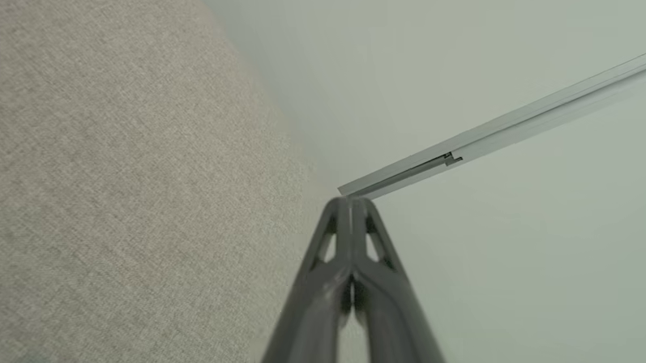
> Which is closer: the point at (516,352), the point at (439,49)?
the point at (439,49)
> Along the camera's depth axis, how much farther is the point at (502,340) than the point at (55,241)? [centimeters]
roughly 90.0 centimetres
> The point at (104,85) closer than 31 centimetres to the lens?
yep
